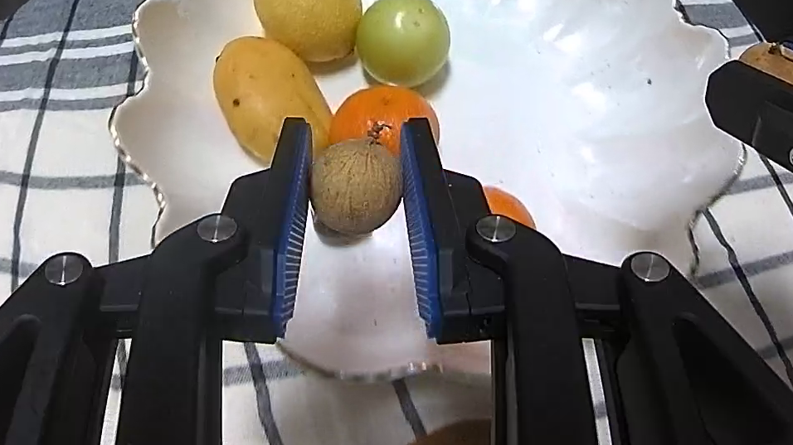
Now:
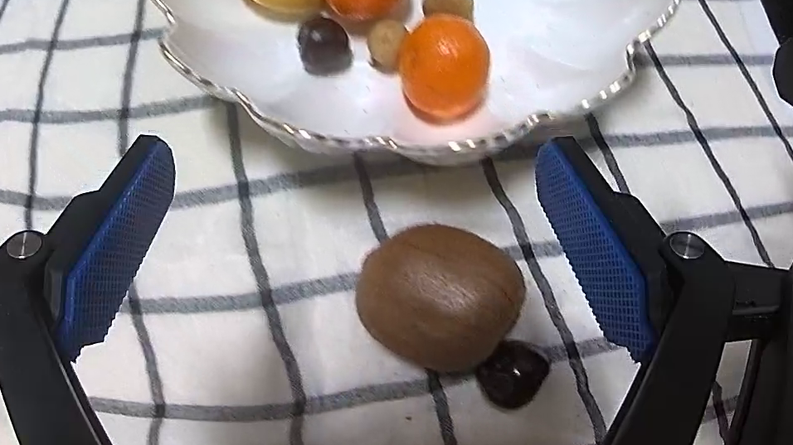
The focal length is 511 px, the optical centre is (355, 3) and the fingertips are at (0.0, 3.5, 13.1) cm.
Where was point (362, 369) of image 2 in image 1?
out of view
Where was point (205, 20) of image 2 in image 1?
[200, 188]
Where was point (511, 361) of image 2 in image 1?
out of view
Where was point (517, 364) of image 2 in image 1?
out of view
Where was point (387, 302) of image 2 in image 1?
out of view
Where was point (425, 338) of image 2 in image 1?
out of view
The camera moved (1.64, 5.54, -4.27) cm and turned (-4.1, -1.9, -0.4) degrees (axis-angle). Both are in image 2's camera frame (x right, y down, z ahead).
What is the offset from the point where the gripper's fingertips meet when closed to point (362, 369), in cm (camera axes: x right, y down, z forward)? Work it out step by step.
Match in image 1: out of view, so can't triangulate
Depth ≈ 17.1 cm
Right of the camera ≈ 0.3 cm
Down from the camera ≈ 15.1 cm
From the fingertips = (right, down, depth) - fingertips = (0.3, 15.1, 17.1) - (0.0, 3.5, 13.1) = (0.3, 11.6, 4.0) cm
Between the fingers? no
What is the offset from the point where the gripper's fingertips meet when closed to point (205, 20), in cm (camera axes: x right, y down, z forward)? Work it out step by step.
Match in image 1: (200, 188)
Lens distortion: too large to triangulate
Depth ≈ 25.6 cm
Right of the camera ≈ -7.8 cm
Down from the camera ≈ 0.9 cm
From the fingertips = (right, down, depth) - fingertips = (-7.8, 0.9, 25.6) - (0.0, 3.5, 13.1) = (-7.8, -2.6, 12.5) cm
Between the fingers? no
